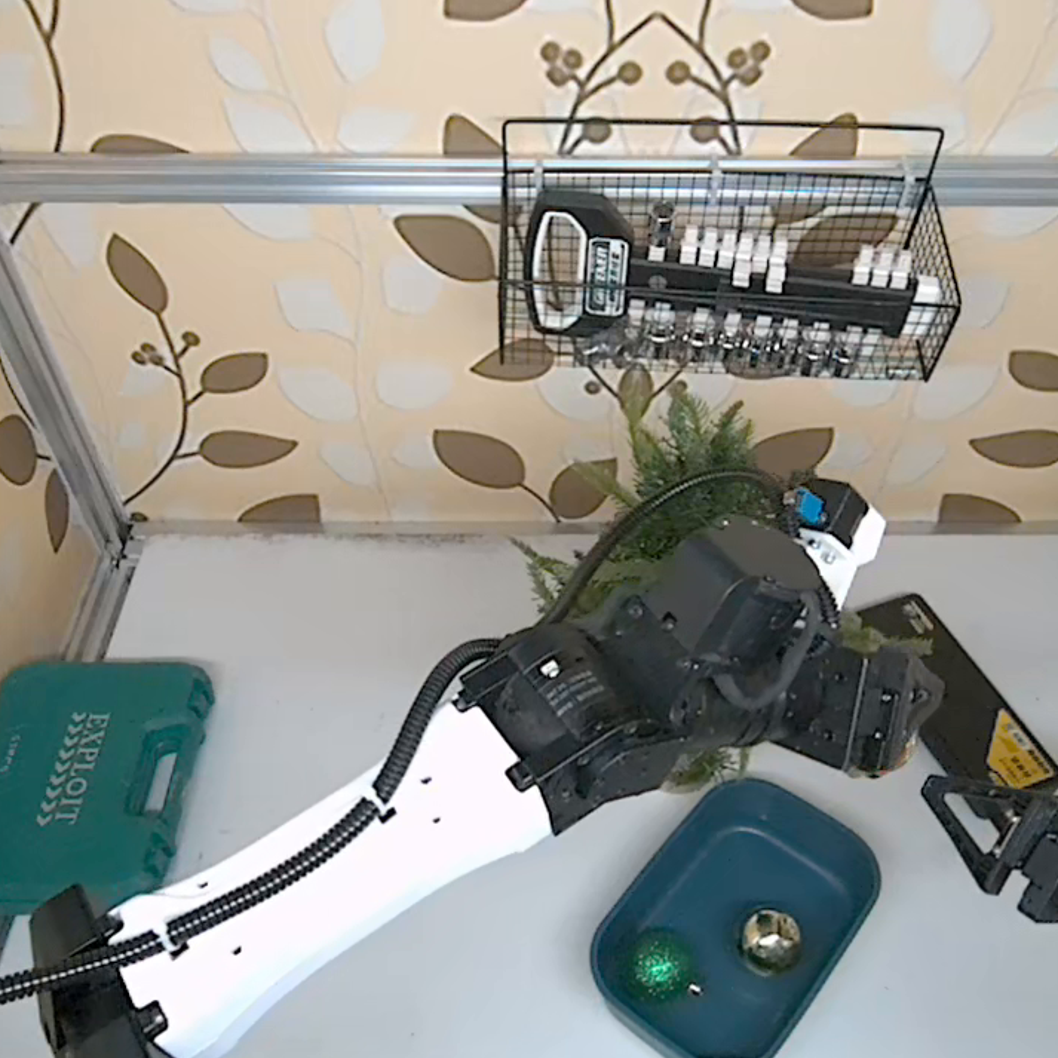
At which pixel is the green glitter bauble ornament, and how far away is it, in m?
(659, 966), 0.861 m
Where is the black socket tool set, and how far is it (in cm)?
(597, 267), 85.9 cm
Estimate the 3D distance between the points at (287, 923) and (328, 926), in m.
0.017
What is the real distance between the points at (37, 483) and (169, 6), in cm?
49.8
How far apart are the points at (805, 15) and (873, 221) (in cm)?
17.9
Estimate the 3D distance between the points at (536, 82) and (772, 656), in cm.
61.5
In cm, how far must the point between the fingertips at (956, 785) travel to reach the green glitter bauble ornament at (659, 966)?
28.7
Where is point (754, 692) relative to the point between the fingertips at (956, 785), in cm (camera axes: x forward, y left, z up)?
-16.4, 15.9, 6.9
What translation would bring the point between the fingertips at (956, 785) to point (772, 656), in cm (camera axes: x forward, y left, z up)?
-20.1, 15.8, 8.7
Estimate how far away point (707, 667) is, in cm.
48.7
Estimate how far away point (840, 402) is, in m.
1.141
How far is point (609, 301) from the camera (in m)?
0.887
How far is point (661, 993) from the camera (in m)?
0.862
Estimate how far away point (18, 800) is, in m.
0.966
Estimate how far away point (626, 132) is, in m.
0.926
